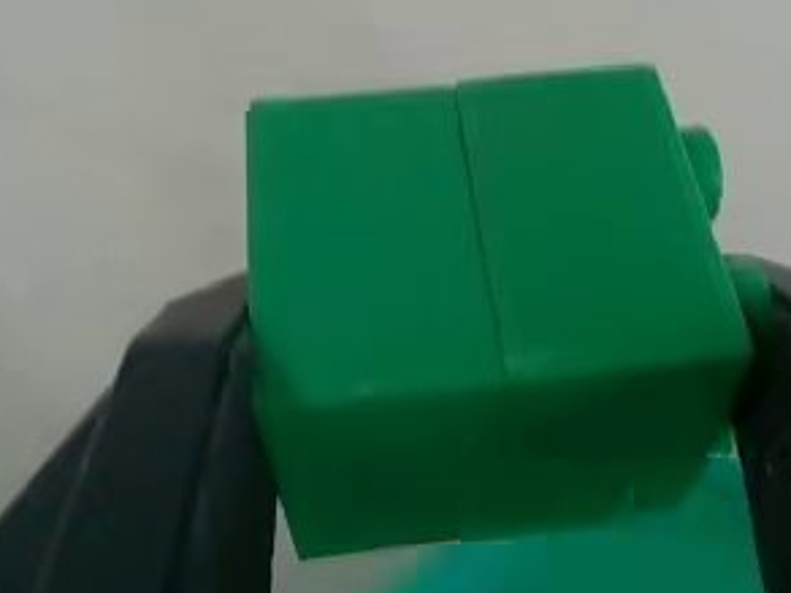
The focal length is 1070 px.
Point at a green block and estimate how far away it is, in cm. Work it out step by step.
Pixel: (505, 342)
Edges: (256, 332), (730, 285)
Size in the image = √((730 - 256)² + (332 - 285)²) = 476 px
True size ≈ 3.8 cm
Distance = focal length × true size / size in the image = 1070 × 3.8 / 476 = 8.5 cm
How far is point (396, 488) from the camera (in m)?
0.091
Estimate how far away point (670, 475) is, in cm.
9.6
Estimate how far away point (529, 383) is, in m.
0.082
